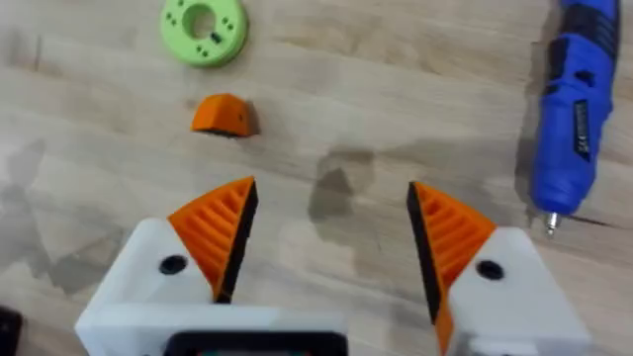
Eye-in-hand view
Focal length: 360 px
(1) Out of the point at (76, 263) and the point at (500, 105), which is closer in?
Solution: the point at (500, 105)
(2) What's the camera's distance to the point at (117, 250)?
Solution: 413 mm
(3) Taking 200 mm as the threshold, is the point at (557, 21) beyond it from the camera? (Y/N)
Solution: Y
